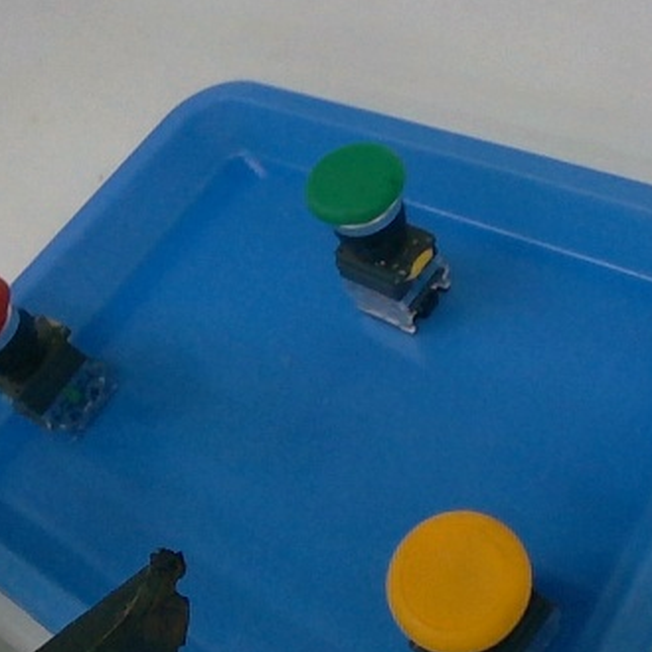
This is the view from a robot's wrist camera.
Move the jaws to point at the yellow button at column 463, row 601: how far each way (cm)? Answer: left by 0.3; down by 7.6
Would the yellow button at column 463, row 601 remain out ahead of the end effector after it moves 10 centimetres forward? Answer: No.
